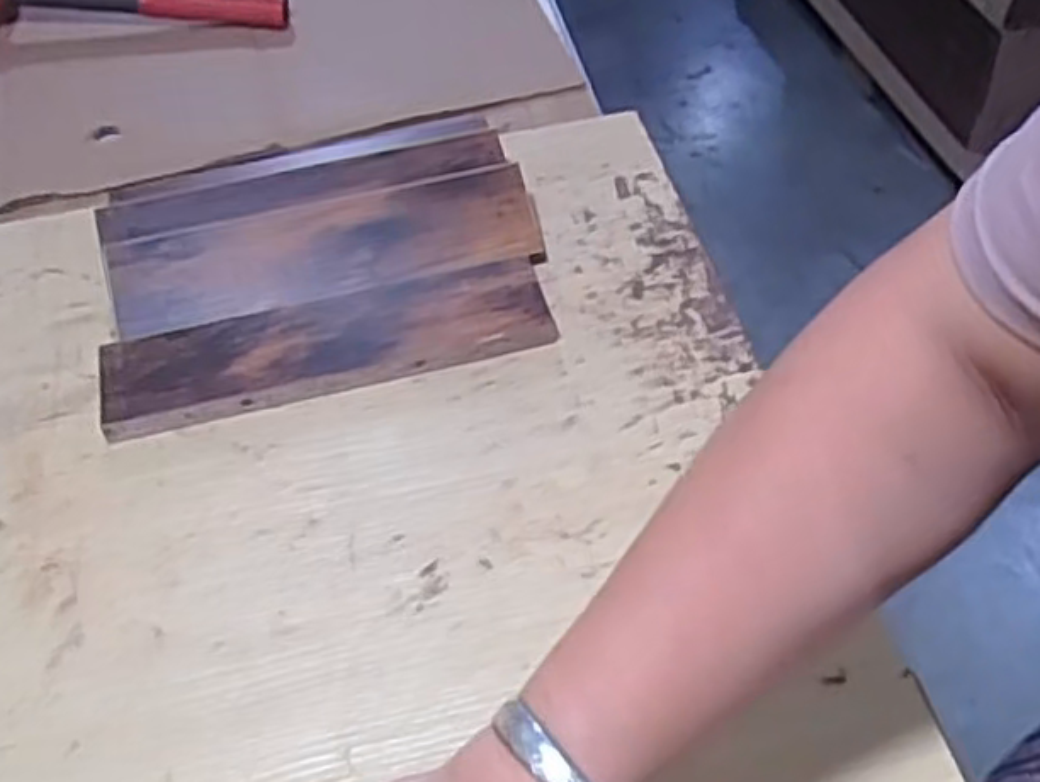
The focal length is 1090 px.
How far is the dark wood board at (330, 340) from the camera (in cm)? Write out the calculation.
Edges: (99, 395), (544, 296)
Real size ≈ 25.4 cm
Apparent size = sqrt((544 - 99)^2 + (395 - 296)^2) = 456 px
Depth = focal length * real size / apparent size = 1090 * 25.4 / 456 = 60.7 cm
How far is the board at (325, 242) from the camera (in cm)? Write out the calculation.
Edges: (113, 293), (531, 207)
Real size ≈ 24.8 cm
Apparent size = sqrt((531 - 113)^2 + (293 - 207)^2) = 427 px
Depth = focal length * real size / apparent size = 1090 * 24.8 / 427 = 63.3 cm
